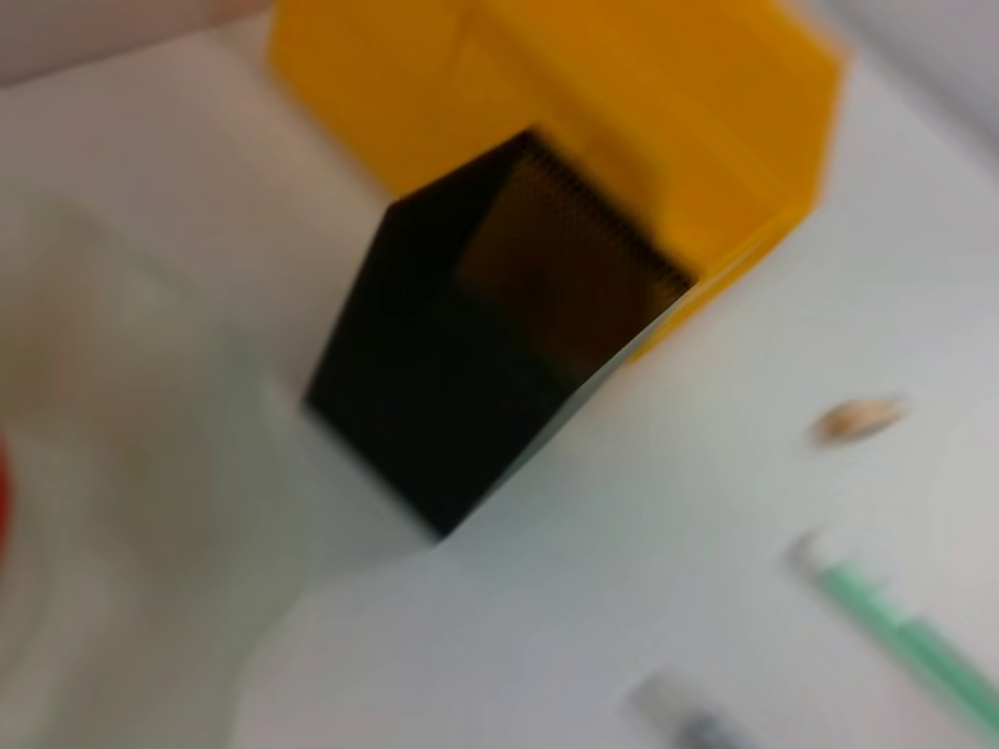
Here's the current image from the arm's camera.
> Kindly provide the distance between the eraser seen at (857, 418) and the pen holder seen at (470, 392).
approx. 215 mm
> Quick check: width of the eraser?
approx. 18 mm
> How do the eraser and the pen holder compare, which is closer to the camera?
the pen holder
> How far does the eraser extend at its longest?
approx. 40 mm
